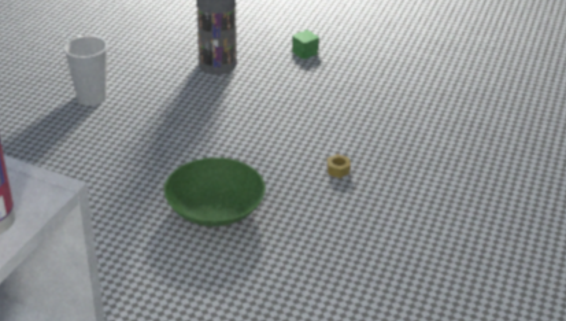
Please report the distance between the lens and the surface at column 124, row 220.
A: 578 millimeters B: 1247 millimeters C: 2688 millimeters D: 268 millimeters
B
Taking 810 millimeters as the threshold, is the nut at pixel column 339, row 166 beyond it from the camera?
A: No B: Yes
B
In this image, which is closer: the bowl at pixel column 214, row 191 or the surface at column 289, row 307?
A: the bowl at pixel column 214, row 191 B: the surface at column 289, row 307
B
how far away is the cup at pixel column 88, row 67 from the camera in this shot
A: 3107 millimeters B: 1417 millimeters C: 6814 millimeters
B
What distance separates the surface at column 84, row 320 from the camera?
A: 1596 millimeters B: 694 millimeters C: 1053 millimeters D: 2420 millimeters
C
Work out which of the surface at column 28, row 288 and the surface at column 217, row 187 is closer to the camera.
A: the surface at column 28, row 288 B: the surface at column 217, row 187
A
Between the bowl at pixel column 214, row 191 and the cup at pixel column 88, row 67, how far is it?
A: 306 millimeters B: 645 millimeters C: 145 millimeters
A
